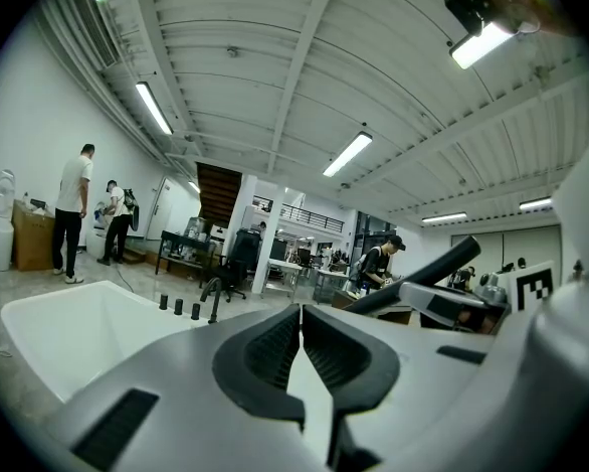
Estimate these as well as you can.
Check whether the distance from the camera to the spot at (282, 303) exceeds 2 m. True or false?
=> true
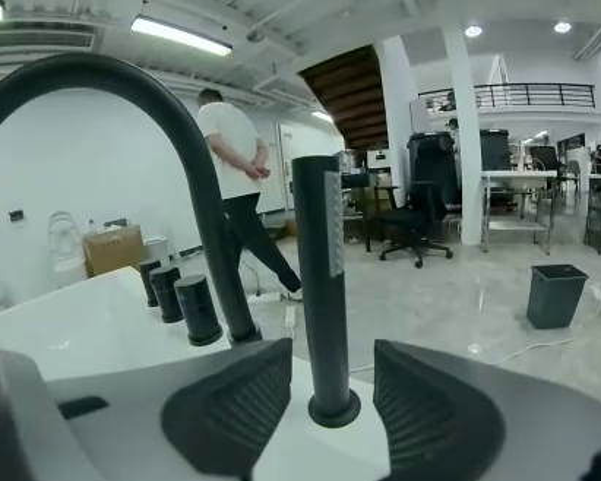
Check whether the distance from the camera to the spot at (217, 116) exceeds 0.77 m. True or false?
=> true
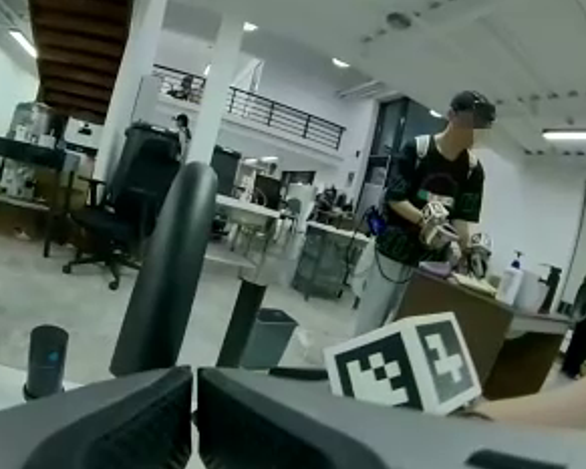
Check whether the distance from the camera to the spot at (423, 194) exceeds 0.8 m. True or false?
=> true
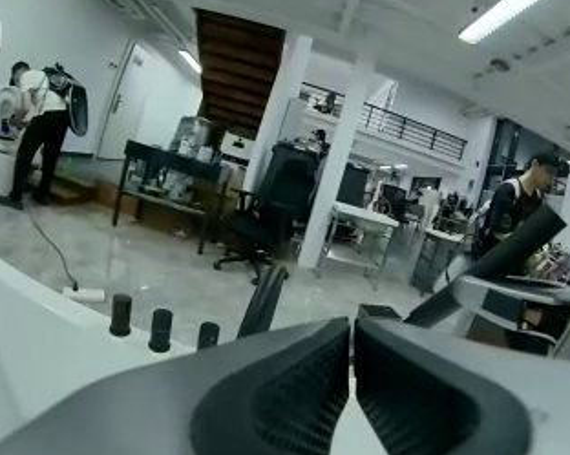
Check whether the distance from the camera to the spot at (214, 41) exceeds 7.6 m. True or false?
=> false
